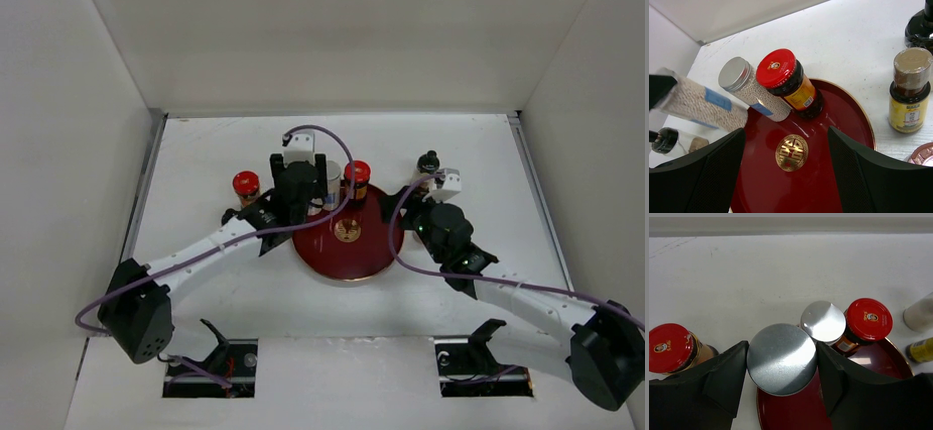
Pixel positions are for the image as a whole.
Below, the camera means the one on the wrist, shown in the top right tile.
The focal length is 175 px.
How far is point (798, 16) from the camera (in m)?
0.515
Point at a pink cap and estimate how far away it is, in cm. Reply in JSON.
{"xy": [922, 155], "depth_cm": 15.3}
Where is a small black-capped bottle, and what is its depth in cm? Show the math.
Pixel: (667, 140)
Endpoints: (674, 157), (680, 131)
Size in the image = √((680 - 674)² + (157 - 131)²) = 27 px
True size ≈ 6.1 cm
Depth = focal length × true size / size in the image = 175 × 6.1 / 27 = 39.5 cm
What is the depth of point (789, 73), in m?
0.236
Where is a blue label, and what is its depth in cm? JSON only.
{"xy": [718, 98], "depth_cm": 28.5}
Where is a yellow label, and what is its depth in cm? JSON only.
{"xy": [898, 114], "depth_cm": 21.0}
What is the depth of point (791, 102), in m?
0.286
